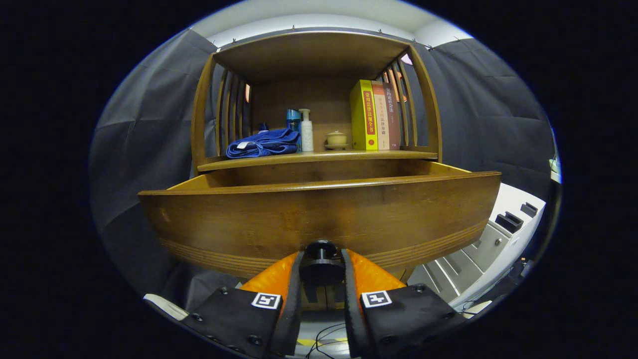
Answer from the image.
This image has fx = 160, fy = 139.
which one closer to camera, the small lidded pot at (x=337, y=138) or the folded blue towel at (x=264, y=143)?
The folded blue towel
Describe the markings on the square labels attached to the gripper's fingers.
They have black-and-white blocky patterns like fiducial markers.
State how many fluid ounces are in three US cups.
Three US cups contain 24 US fluid ounces.
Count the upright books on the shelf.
There are three upright books on the shelf.
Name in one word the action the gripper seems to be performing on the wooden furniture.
Opening
